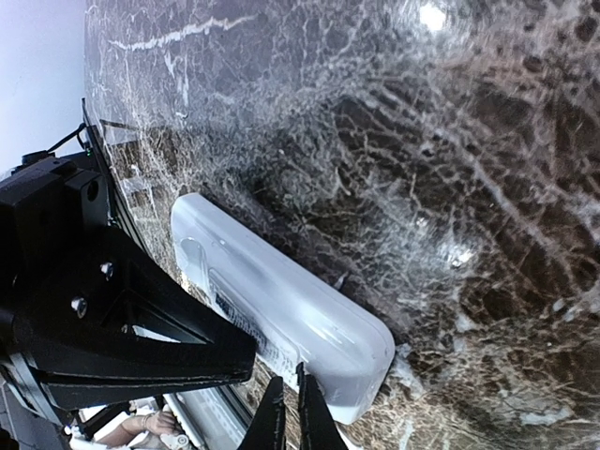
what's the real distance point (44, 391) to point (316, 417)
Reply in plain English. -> The Euclidean distance from point (44, 391) to point (316, 417) measures 9.7 cm.
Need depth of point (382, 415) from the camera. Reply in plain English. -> Point (382, 415) sits 10.6 cm from the camera.
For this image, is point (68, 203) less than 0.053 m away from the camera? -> No
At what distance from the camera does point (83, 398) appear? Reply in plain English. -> Looking through the camera, point (83, 398) is about 8.5 cm away.
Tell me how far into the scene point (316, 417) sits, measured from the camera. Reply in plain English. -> The z-distance from the camera to point (316, 417) is 6.8 cm.
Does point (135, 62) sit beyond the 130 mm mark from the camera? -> Yes
